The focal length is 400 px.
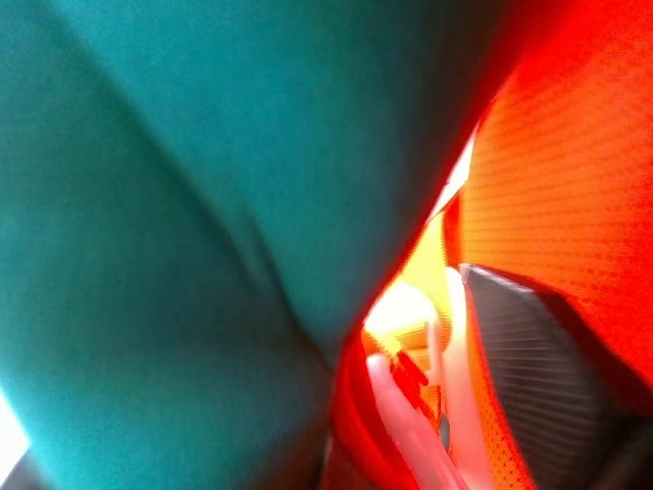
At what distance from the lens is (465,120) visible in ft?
0.23

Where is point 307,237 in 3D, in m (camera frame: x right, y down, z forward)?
(-0.002, -0.001, 0.062)

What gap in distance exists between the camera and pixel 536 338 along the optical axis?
7.3cm

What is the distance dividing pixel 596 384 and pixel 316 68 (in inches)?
2.49

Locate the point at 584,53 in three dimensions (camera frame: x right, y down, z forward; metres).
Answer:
(0.050, -0.037, 0.076)

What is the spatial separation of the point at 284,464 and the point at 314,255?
1.33 inches

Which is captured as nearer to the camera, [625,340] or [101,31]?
[101,31]

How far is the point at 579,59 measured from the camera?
7.8cm

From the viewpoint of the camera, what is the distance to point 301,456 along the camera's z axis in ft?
0.21

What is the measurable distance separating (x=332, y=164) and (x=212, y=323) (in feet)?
0.10

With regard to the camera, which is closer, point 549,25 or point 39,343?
point 39,343

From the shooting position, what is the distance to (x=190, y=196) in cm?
6.1

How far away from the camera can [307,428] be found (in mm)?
65

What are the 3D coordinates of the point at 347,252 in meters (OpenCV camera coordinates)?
(0.004, 0.001, 0.064)

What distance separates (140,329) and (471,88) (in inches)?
2.61

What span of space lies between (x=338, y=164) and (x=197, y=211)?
23 millimetres

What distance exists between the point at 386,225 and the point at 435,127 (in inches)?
0.71

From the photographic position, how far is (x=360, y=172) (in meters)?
0.06

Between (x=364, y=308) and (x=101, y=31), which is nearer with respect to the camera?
(x=101, y=31)

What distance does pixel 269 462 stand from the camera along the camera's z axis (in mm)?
62

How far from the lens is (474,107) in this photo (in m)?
0.07
